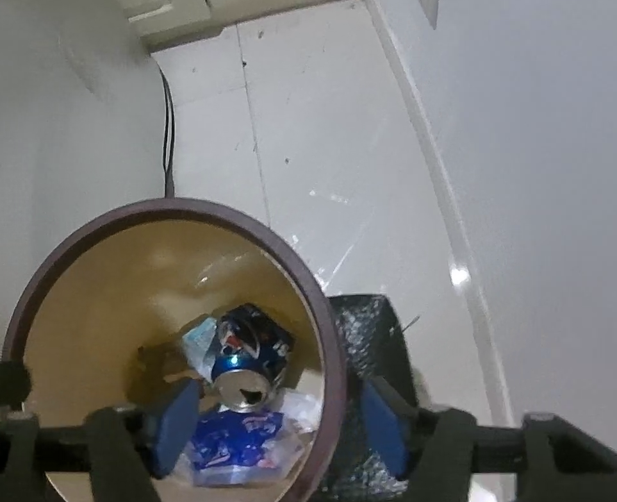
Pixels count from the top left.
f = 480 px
| depth at the surface at (223, 30) (mm) | 1041 |
| lens-to-surface at (376, 259) distance (mm) | 821 |
| the surface at (511, 283) camera distance (mm) | 585 |
